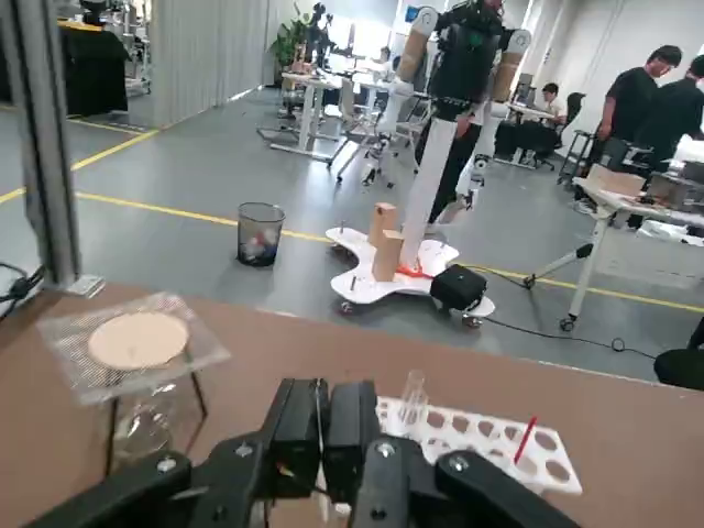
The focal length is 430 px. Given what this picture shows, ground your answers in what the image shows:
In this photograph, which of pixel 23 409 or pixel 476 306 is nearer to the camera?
pixel 23 409

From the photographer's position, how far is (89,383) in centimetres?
33.6

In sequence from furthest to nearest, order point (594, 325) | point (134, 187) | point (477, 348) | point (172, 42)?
point (172, 42) > point (134, 187) > point (594, 325) > point (477, 348)

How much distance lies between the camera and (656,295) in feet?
9.991

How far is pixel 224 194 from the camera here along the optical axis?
3.101 metres

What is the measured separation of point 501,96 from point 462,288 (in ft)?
2.984

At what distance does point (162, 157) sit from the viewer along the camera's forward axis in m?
3.527

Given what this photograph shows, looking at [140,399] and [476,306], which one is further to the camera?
[476,306]

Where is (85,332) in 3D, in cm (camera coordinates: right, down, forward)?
(-24.7, 5.9, 38.6)

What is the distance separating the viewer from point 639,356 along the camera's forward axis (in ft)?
7.386

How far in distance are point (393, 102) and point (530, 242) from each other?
6.771ft

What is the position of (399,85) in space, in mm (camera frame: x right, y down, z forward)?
(201, -832, 1925)

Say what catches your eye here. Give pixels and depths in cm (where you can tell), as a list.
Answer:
- table (636, 200): 213.3 cm
- white test-tube rack (484, 439): 41.3 cm
- mesh stand (134, 341)

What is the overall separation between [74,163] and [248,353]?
126.29 inches

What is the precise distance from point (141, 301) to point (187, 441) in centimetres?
15.8

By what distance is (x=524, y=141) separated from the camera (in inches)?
240.71

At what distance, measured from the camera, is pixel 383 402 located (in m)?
0.430

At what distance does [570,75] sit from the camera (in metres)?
6.230
